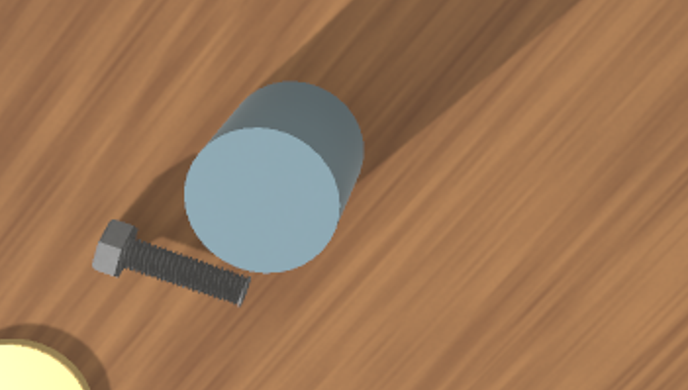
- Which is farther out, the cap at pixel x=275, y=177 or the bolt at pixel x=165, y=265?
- The bolt.
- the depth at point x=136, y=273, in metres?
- Roughly 0.192 m.
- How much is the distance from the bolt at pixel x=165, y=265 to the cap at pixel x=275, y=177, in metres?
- Roughly 0.034 m.
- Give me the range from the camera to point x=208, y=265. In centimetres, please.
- Roughly 18.5 cm.
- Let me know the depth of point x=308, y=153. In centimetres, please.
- Roughly 15.6 cm.
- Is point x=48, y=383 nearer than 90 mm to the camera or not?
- Nope.
